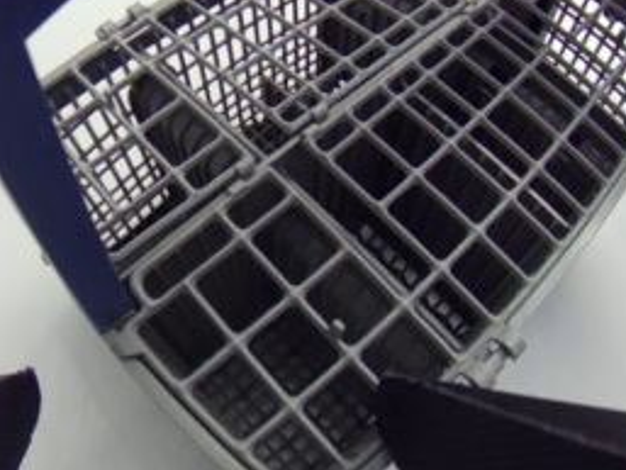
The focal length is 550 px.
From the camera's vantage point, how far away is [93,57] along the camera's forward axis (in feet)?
0.526

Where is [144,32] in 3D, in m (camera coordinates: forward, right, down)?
(0.165, -0.053, -0.066)

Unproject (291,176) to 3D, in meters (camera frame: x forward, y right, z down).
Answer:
(0.145, -0.006, -0.015)

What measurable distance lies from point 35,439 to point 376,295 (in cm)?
18.3

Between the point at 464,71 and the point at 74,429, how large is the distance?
0.216 m

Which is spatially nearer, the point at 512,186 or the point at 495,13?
the point at 512,186

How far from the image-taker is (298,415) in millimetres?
116

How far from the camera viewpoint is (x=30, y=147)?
7.0cm

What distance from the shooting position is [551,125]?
155mm

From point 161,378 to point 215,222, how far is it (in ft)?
0.132

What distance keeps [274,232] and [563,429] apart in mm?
94

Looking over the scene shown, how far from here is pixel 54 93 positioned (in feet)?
0.518

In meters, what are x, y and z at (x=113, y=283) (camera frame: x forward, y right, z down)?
(0.112, -0.042, 0.010)

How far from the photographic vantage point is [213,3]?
17.6 cm

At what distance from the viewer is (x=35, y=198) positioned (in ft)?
0.254

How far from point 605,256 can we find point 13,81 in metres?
0.285

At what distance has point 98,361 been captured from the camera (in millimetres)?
237

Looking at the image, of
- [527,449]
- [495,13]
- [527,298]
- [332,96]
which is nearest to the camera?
[527,449]

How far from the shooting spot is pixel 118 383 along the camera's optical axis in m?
0.233

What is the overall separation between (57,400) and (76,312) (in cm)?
4.4

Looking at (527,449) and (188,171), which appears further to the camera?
(188,171)

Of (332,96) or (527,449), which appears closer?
(527,449)

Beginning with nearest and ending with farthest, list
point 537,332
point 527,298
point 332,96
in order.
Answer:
point 527,298 → point 332,96 → point 537,332
